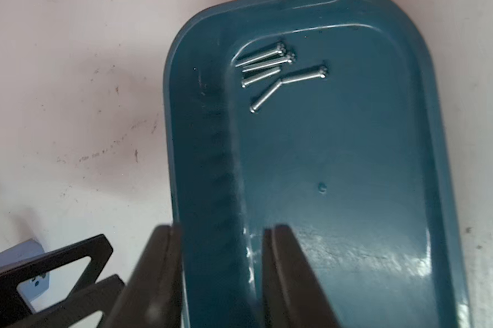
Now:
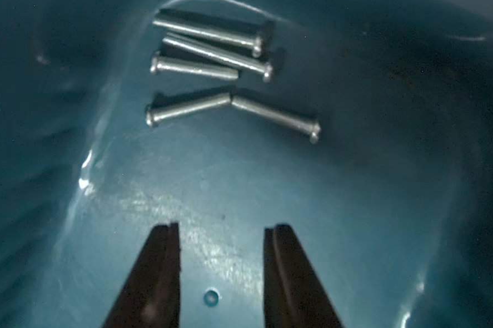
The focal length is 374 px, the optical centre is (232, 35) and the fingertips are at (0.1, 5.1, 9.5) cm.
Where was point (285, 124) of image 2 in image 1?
[309, 79]
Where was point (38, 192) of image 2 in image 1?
[220, 166]
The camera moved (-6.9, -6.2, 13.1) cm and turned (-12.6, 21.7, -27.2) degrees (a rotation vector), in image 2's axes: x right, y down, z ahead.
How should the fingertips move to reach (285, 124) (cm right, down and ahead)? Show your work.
In image 1: (309, 79)
Lens distortion: small
With the camera's turn undone = (309, 79) rotated by (12.6, -21.7, 27.2) degrees = (161, -5)
Disparity in y = -5 - 124 = -129 px
Pixels from centre = -5 - 35 = -40 px
Depth = (focal length · move down - pixels from centre · move ahead) / disparity = (374 · (-6.2) - (-40) · 13.1) / (-129) = (-2318.8 - (-524)) / (-129) = -1794.8 / (-129) = 13.9 cm
Right of the camera ≈ 2.0 cm
Down from the camera ≈ 3.1 cm
From the fingertips = (right, down, depth) - fingertips = (2.0, 3.1, 13.9) - (0.1, 5.1, 9.5) = (1.9, -2.0, 4.4) cm
Between the fingers? no
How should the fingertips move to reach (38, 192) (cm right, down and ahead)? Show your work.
In image 1: (220, 166)
Lens distortion: small
With the camera's turn undone = (220, 166) rotated by (12.6, -21.7, 27.2) degrees = (33, 35)
Disparity in y = 35 - 192 = -157 px
Pixels from centre = 35 - 35 = 0 px
Depth = (focal length · move down - pixels from centre · move ahead) / disparity = (374 · (-6.2) - 0 · 13.1) / (-157) = (-2318.8 - 0) / (-157) = -2318.8 / (-157) = 14.8 cm
Right of the camera ≈ -7.7 cm
Down from the camera ≈ 5.8 cm
From the fingertips = (right, down, depth) - fingertips = (-7.7, 5.8, 14.8) - (0.1, 5.1, 9.5) = (-7.8, 0.7, 5.3) cm
Between the fingers? no
